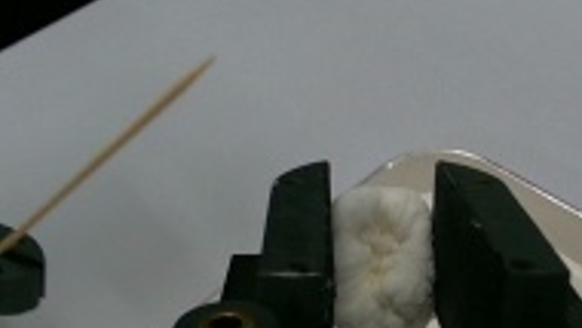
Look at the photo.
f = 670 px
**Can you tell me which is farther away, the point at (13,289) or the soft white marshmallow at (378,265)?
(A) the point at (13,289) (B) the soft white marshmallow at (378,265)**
(A) the point at (13,289)

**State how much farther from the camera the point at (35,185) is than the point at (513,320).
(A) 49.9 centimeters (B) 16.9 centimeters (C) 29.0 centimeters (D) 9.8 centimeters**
(C) 29.0 centimeters

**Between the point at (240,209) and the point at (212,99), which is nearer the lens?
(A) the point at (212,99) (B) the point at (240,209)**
(B) the point at (240,209)

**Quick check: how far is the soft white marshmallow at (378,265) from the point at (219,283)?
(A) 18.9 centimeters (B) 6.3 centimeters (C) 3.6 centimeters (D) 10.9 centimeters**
(A) 18.9 centimeters

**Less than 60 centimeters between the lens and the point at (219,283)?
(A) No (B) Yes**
(B) Yes

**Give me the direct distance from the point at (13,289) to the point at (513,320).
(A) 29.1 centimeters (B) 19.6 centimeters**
(B) 19.6 centimeters

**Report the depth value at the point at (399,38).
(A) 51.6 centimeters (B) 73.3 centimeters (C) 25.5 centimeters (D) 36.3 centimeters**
(D) 36.3 centimeters

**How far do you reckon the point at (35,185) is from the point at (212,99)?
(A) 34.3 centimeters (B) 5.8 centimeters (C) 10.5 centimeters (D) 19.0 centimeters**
(C) 10.5 centimeters

